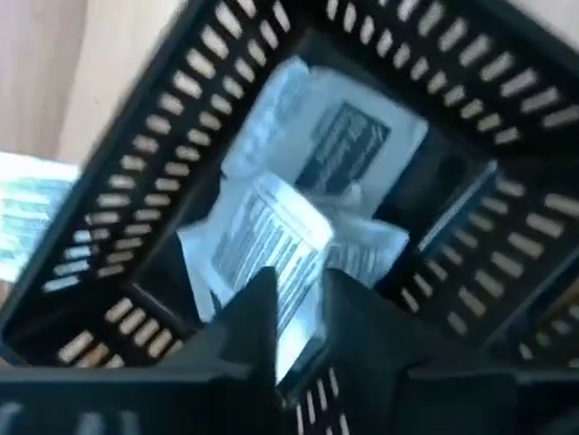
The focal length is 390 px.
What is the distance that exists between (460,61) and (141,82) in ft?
0.280

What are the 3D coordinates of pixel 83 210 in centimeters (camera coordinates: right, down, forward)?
(-6.0, -0.2, 11.0)

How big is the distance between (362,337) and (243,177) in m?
0.087

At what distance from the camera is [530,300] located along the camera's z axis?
0.327 feet

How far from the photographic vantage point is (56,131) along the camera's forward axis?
15.6 centimetres

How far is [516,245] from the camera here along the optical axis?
112mm

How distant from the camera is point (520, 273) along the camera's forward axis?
0.344 feet

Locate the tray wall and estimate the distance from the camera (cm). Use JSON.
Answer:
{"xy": [109, 326], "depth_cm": 14.1}

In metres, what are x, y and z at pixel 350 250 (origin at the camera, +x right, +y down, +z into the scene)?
(0.020, 0.011, 0.132)

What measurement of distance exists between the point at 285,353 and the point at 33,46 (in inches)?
6.08

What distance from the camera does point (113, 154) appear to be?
105 millimetres

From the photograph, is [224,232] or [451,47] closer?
[451,47]

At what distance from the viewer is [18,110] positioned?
156 mm

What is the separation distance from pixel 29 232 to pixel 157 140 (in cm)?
9.0

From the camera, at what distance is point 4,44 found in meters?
0.152

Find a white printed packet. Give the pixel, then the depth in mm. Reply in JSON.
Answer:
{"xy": [272, 247], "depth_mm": 130}

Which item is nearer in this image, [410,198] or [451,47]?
[451,47]

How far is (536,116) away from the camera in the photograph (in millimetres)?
107
